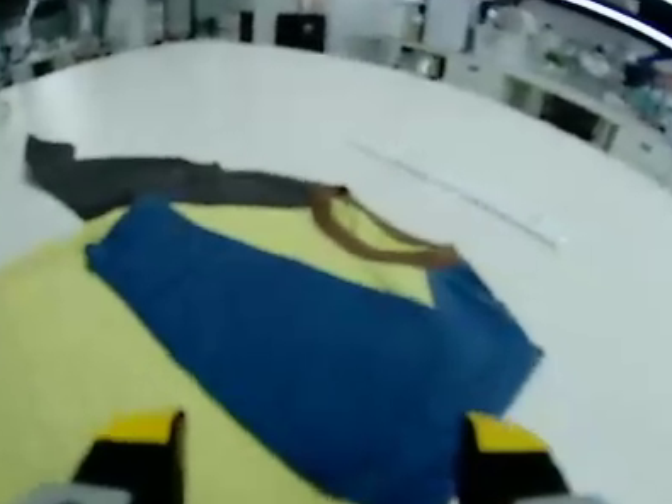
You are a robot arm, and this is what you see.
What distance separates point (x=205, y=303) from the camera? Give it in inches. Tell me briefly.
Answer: I'd say 8.6 in.
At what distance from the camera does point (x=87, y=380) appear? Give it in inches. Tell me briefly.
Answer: Its depth is about 6.3 in.
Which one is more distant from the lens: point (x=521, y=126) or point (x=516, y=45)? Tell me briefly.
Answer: That's point (x=516, y=45).
